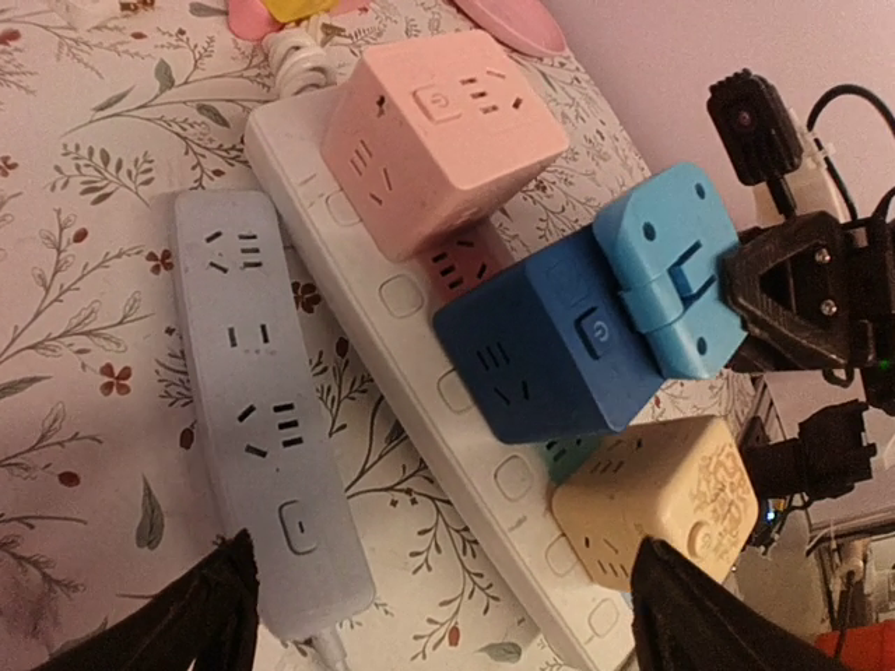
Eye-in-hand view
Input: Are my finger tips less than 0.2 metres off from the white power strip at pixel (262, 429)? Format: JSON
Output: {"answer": true}
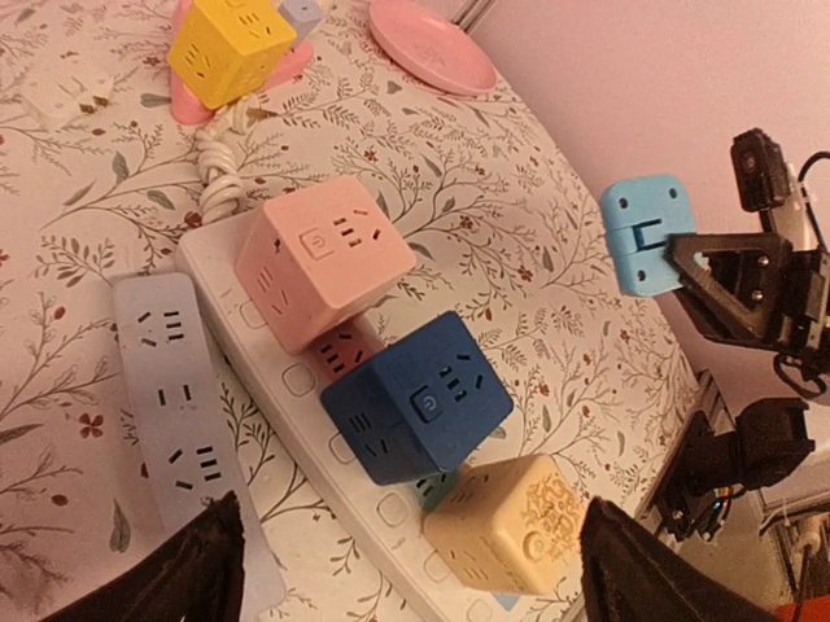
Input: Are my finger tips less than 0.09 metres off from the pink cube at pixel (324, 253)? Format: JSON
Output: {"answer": false}
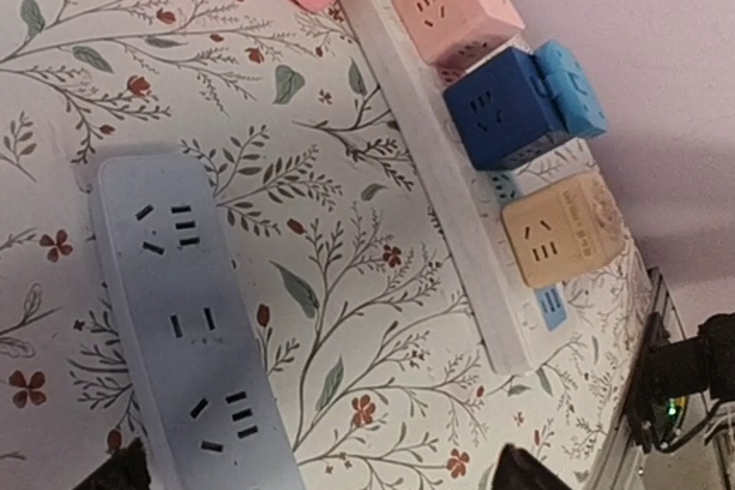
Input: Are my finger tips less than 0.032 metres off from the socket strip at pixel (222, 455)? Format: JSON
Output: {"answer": false}
